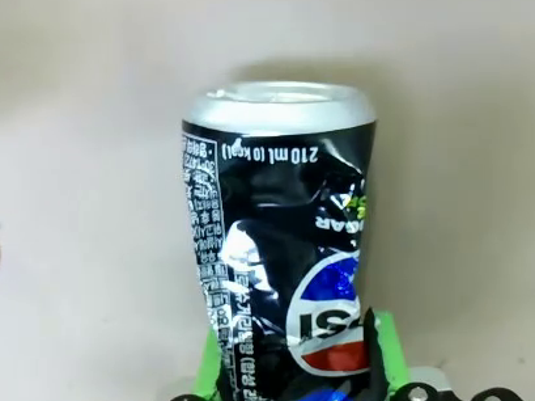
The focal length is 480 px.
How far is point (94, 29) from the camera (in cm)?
14.6
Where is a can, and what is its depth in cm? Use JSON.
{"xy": [277, 250], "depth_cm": 10.9}
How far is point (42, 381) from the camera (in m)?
0.214
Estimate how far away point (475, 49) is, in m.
0.133
